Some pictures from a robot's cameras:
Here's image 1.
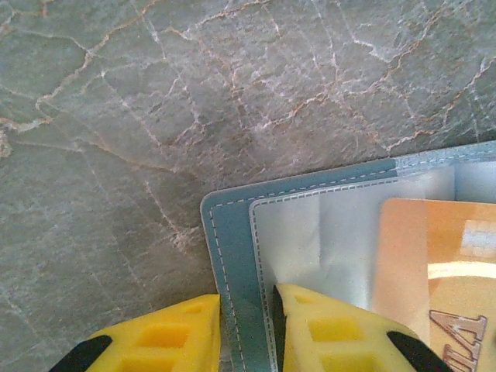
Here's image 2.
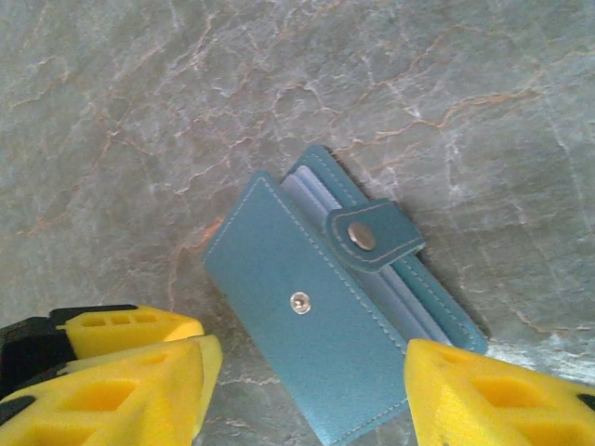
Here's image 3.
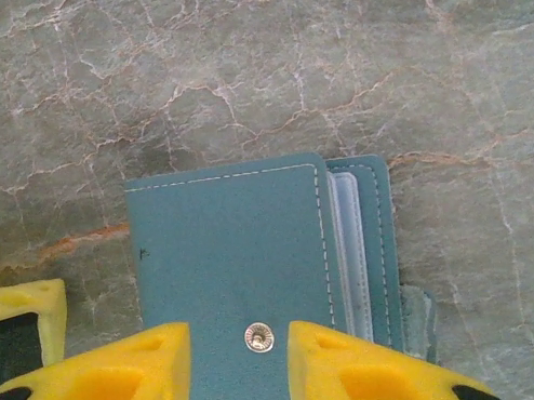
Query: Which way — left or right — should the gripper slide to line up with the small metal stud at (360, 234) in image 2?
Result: Right.
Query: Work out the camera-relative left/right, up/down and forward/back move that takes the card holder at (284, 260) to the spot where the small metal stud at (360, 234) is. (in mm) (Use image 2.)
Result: Right 24 mm, up 13 mm, back 46 mm.
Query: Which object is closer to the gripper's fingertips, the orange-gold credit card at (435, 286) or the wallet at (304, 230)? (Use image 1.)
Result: The wallet.
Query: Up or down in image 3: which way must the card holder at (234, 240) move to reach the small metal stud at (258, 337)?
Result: Down.
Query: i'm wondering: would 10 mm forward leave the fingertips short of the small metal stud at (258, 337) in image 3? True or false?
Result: True.
